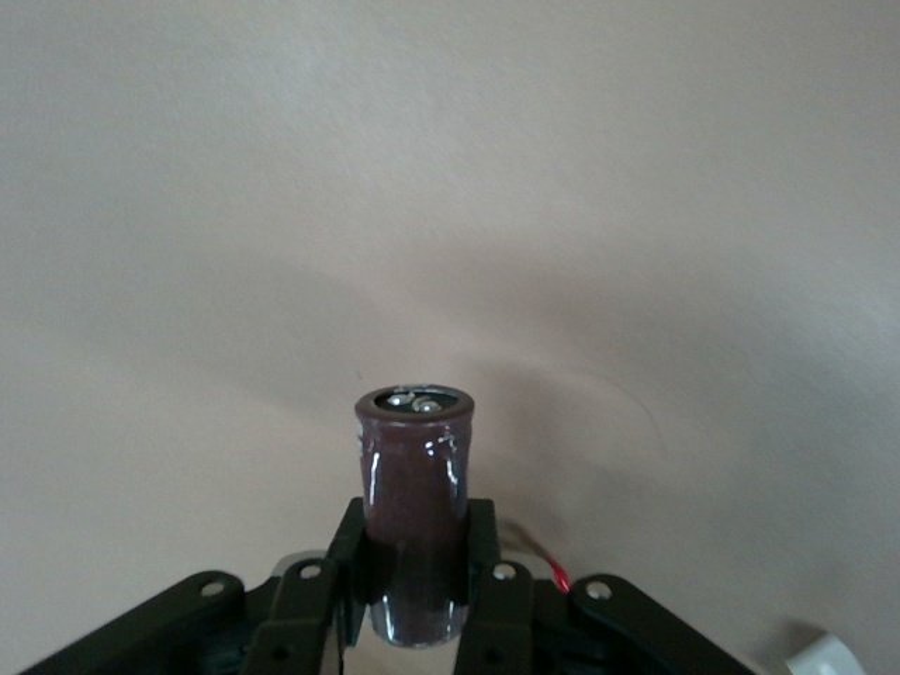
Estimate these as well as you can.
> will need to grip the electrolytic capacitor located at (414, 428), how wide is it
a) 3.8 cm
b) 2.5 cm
b
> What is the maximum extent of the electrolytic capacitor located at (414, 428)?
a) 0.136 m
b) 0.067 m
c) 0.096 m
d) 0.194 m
b
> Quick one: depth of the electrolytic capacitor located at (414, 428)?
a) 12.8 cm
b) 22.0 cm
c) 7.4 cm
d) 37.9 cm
a
